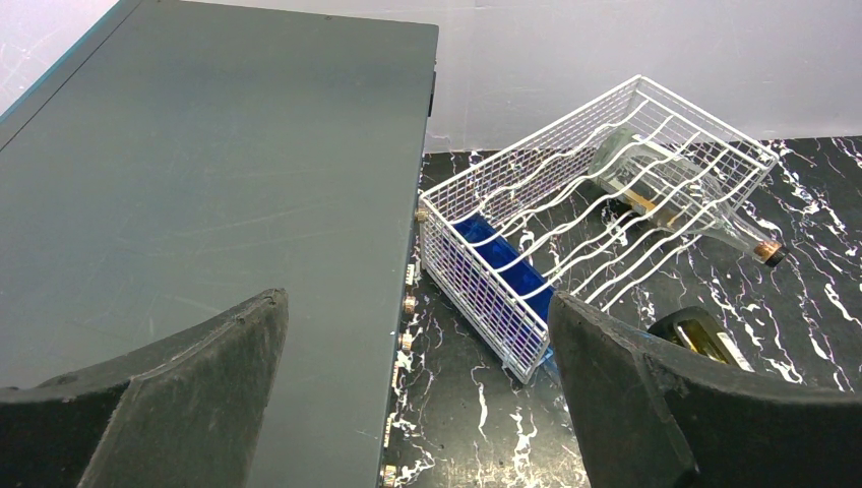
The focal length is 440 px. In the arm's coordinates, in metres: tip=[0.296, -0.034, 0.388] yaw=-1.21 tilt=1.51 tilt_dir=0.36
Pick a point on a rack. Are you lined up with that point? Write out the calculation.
Rack: pixel (474, 275)
Spot straight below the gripper: (420, 379)
Error right in the image ≈ 0.052 m
Error up in the image ≈ 0.174 m
Image right, in the arm's axes = (cos(yaw), sin(yaw)) = (cos(-1.21), sin(-1.21)) = (0.353, -0.936)
Image up, in the arm's axes = (-sin(yaw), cos(yaw)) = (0.936, 0.353)
Move = error right × image right + error up × image up = 0.052 × (0.353, -0.936) + 0.174 × (0.936, 0.353) = (0.181, 0.013) m
Goal = tip + move = (0.296, -0.034) + (0.181, 0.013) = (0.477, -0.021) m
Distance to move = √(0.181² + 0.013²) = 0.181 m
Lined up (within 0.02 m)? 0.181 ≥ 0.02, so no
